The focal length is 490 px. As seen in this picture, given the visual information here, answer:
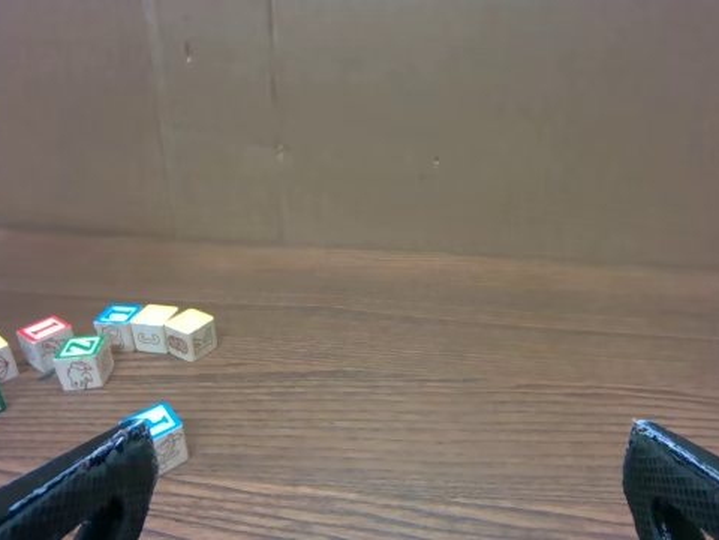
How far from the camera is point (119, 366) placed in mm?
414

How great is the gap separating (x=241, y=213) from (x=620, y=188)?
47.3 cm

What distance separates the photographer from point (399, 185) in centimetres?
59.8

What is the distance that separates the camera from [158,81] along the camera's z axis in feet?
1.91

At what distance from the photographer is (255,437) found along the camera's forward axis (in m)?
0.34

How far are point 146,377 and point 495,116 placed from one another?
445 millimetres

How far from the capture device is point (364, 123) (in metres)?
0.57

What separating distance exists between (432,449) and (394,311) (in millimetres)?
185

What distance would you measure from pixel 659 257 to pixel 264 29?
55.1 centimetres

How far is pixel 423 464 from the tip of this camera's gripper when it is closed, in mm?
245

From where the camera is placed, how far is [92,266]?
587 mm

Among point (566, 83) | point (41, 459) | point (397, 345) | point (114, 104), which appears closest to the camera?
point (41, 459)

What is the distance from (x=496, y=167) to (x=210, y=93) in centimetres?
35.0

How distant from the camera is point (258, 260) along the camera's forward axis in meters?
0.61

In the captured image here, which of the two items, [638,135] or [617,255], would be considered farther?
[617,255]

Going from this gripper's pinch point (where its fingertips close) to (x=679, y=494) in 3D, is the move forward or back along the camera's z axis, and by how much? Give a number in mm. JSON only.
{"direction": "back", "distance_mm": 20}

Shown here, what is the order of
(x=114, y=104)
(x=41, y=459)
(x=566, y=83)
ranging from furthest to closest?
(x=114, y=104)
(x=566, y=83)
(x=41, y=459)

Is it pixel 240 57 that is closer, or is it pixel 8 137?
pixel 240 57

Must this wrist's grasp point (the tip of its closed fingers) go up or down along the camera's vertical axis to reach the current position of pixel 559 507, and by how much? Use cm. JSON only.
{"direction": "down", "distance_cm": 11.0}

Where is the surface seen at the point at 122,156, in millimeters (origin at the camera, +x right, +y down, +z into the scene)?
(-300, -143, 629)

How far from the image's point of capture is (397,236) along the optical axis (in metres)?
0.63

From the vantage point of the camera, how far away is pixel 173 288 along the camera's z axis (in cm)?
53.7

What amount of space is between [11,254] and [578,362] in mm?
659

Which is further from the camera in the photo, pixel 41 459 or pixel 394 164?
pixel 394 164

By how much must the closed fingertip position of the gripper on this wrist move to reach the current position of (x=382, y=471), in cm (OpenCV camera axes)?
(1.0, 9.6, 21.9)

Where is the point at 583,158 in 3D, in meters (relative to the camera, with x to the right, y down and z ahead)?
(0.263, -0.131, 0.554)

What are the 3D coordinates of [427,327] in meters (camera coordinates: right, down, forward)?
(0.066, 0.056, 0.467)
